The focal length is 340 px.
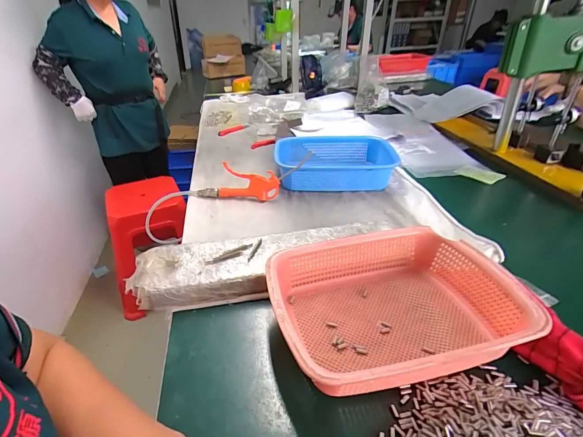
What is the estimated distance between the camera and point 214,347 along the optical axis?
435 millimetres

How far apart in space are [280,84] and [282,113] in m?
0.589

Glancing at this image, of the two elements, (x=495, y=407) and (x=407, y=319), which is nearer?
(x=495, y=407)

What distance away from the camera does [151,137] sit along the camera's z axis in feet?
4.714

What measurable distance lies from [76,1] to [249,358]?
1343 mm

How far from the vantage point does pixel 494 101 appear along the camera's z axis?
1.143 m

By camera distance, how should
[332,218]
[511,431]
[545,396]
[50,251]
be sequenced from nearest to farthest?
[511,431]
[545,396]
[332,218]
[50,251]

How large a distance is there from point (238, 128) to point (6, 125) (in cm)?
92.9

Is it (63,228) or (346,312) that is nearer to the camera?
(346,312)

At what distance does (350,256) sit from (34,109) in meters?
1.385

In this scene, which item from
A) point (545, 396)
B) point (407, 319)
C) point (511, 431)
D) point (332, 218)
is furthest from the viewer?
point (332, 218)

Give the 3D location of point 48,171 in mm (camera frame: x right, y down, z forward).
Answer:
(-1035, -201, 1322)

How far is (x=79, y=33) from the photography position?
45.12 inches

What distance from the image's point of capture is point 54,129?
4.171 ft

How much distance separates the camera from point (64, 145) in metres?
1.305

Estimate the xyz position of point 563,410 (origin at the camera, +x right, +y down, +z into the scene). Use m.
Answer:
(0.284, 0.203, 0.390)

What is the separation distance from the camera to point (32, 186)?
4.341 ft

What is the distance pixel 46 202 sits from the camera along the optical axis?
4.479 feet

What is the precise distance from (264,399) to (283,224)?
0.370 m

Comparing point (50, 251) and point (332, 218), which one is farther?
point (50, 251)

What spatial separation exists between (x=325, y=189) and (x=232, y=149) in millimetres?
388

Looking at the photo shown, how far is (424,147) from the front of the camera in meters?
1.060

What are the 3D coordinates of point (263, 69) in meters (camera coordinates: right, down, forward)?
(-0.149, -0.767, 1.717)
